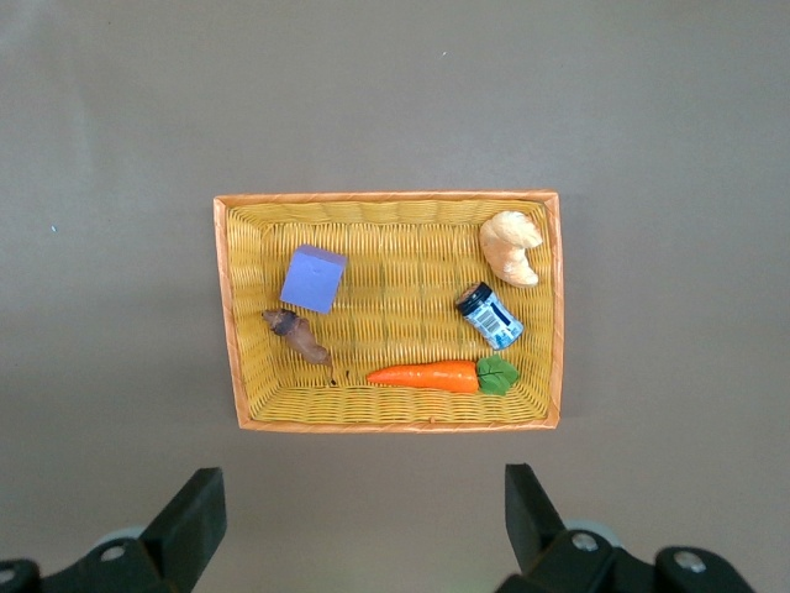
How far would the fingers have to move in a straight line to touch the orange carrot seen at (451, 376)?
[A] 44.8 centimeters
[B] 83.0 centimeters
[A] 44.8 centimeters
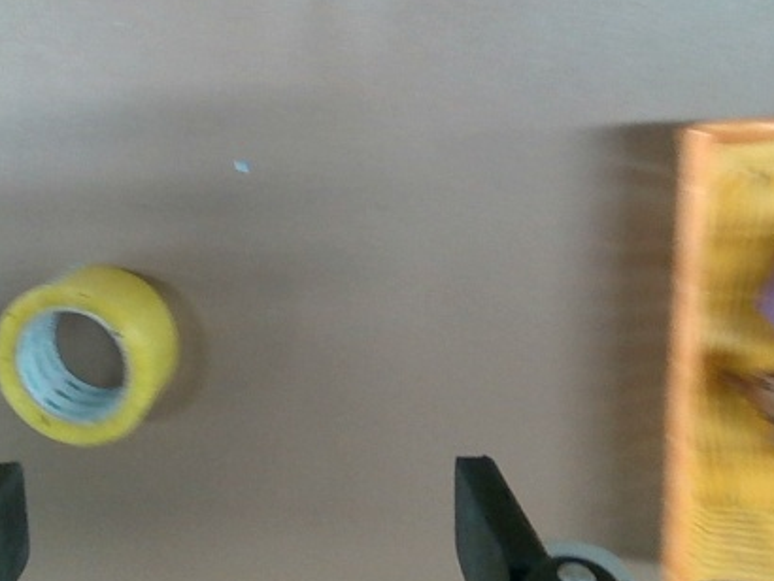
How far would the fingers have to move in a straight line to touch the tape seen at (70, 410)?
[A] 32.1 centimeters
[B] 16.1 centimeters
[A] 32.1 centimeters
